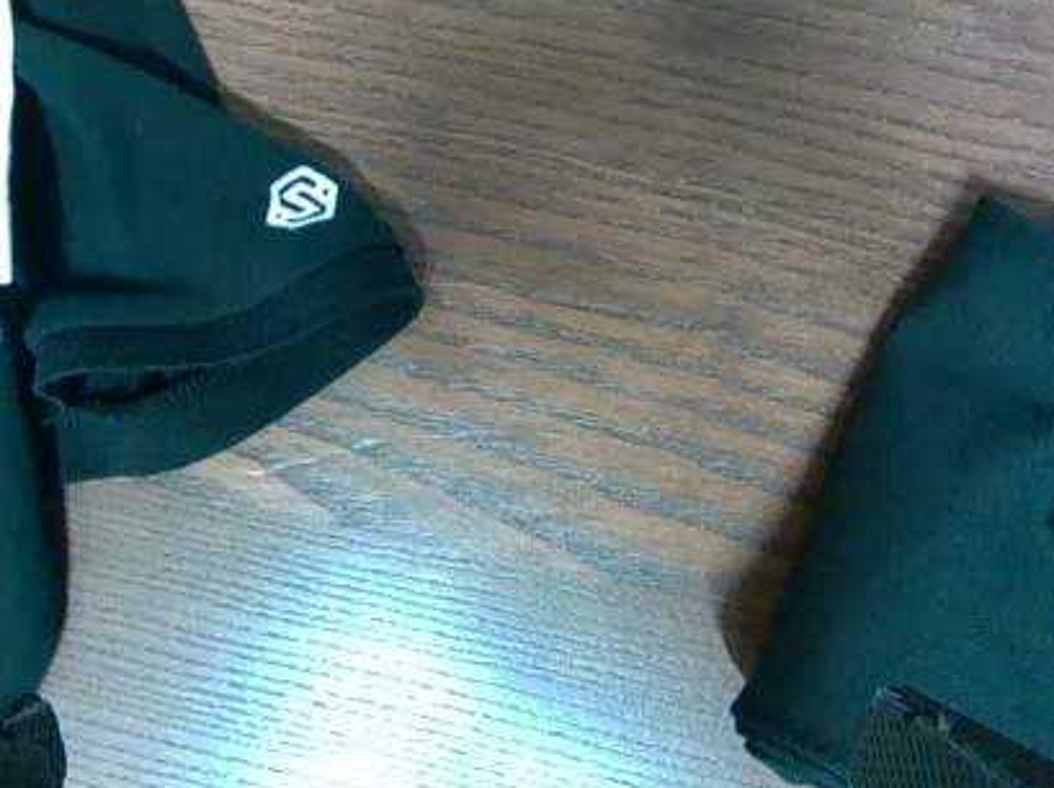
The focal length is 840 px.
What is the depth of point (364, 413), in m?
0.228
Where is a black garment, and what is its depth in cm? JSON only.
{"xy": [1034, 575], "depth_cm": 20.3}
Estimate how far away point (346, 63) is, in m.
0.223
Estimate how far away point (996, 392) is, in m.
0.206
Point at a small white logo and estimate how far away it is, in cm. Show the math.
Position in the image: (302, 194)
Opposite edges: (271, 198), (336, 198)
Size in the image = 336 − 271 = 65 px
True size ≈ 1.7 cm
Distance from the camera = focal length × true size ÷ size in the image = 840 × 1.7 ÷ 65 = 22.0 cm
